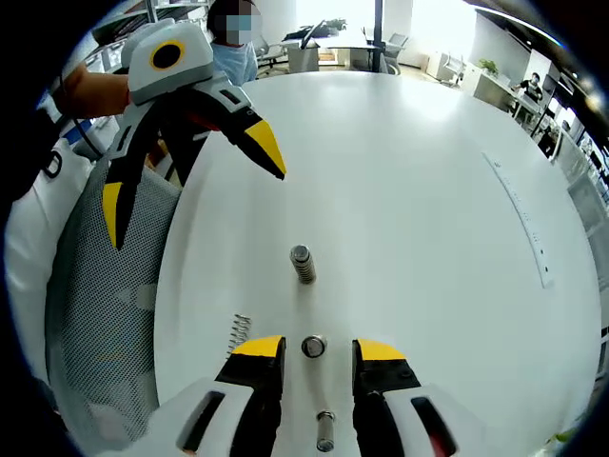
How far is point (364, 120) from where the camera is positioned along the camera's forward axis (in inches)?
12.29

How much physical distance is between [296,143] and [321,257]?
0.632ft

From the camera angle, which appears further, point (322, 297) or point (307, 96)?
point (307, 96)

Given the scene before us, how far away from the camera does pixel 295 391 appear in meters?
0.146

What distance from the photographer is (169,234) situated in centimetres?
22.9

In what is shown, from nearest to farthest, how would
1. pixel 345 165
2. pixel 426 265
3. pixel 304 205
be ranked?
1. pixel 426 265
2. pixel 304 205
3. pixel 345 165

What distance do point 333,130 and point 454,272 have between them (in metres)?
0.276

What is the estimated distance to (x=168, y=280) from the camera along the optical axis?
0.200 meters

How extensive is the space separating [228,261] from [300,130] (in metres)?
0.240

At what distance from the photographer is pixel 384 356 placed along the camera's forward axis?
8.3cm

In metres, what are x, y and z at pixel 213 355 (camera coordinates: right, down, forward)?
(-0.099, 0.112, 0.162)

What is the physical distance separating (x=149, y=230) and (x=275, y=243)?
199 mm

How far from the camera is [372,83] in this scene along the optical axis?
41.2 cm

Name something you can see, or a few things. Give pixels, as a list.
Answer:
- white power strip (522, 213)
- bare pin (325, 429)

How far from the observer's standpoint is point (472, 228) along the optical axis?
205mm

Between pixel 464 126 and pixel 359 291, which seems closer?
pixel 359 291

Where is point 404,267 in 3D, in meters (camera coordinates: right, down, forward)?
(0.095, 0.024, 0.192)

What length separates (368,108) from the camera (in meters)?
0.336
